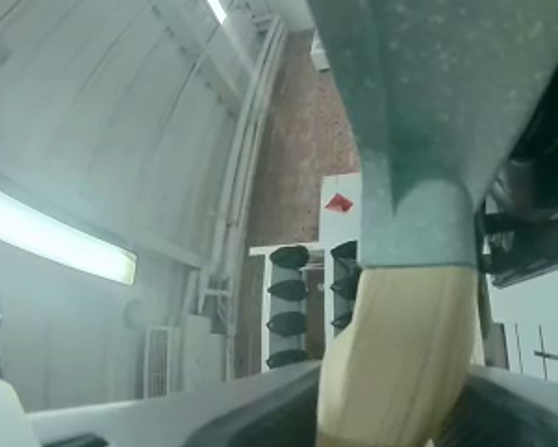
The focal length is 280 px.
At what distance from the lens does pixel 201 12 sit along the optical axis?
2.819 meters

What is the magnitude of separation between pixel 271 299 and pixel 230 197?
4.185 ft

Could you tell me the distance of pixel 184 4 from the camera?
7.858 ft

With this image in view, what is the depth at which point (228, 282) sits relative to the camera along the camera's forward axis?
2500 mm

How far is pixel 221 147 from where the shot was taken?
320.6 centimetres

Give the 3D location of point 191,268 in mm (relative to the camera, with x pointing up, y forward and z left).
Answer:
(-371, 2504, 752)

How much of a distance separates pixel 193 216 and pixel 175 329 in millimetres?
1052

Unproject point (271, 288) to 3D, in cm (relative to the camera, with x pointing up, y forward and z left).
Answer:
(-39.9, 176.6, 5.5)

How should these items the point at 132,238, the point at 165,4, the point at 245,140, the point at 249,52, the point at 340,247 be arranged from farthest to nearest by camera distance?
the point at 249,52, the point at 245,140, the point at 165,4, the point at 132,238, the point at 340,247

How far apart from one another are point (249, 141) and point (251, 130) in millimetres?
152

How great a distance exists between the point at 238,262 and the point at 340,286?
1.301 m

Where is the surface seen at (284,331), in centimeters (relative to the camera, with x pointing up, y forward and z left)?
(-62.8, 162.8, -0.9)

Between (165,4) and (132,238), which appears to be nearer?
(132,238)

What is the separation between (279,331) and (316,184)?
5.129ft

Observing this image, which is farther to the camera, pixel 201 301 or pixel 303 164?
pixel 303 164

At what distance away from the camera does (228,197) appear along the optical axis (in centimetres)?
267.9

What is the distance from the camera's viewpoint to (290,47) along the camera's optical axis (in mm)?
4028

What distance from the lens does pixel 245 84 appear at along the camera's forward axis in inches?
144.12

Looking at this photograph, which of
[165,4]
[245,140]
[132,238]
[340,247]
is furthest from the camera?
[245,140]

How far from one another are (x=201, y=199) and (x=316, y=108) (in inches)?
64.89

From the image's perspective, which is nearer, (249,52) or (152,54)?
(152,54)

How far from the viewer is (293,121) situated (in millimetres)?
3270

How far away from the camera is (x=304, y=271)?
2307mm
